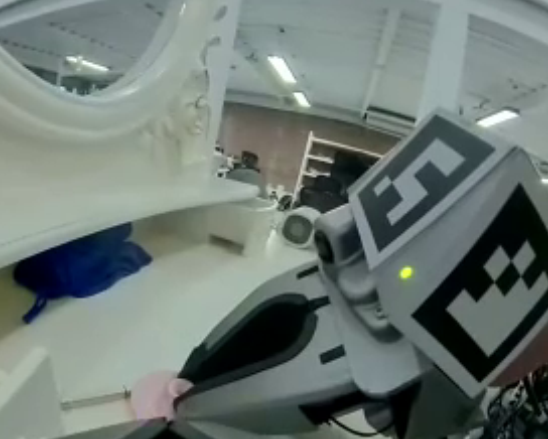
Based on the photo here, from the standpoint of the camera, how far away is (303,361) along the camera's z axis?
130mm

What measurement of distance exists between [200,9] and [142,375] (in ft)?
1.818

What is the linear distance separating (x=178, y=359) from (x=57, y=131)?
244mm

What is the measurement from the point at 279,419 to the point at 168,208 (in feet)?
0.781

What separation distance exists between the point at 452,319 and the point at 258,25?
4.070 metres

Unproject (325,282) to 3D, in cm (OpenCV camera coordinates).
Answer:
(2.8, 3.4, 16.8)

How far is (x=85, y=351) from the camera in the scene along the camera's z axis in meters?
0.177

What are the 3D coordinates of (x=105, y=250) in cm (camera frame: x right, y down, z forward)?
(-17.8, 3.1, 29.1)

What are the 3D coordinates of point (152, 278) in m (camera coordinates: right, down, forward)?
(-0.133, 0.065, 0.315)

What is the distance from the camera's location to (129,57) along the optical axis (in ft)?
12.140

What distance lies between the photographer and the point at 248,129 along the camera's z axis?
5549 mm

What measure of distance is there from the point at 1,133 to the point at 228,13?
0.512 meters

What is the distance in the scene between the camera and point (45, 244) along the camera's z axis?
0.147 meters

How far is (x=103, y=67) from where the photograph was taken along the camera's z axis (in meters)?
3.671

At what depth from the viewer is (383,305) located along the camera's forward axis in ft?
0.315

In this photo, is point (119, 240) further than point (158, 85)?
No

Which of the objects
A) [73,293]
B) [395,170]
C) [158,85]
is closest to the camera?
[395,170]

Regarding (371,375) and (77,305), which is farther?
(77,305)

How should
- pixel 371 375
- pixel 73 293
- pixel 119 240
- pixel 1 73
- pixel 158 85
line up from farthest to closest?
1. pixel 158 85
2. pixel 119 240
3. pixel 73 293
4. pixel 1 73
5. pixel 371 375

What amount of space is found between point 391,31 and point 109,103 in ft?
11.246

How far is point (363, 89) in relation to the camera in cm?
497.1

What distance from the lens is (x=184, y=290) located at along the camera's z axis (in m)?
0.313

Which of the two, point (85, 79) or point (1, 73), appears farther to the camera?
point (85, 79)
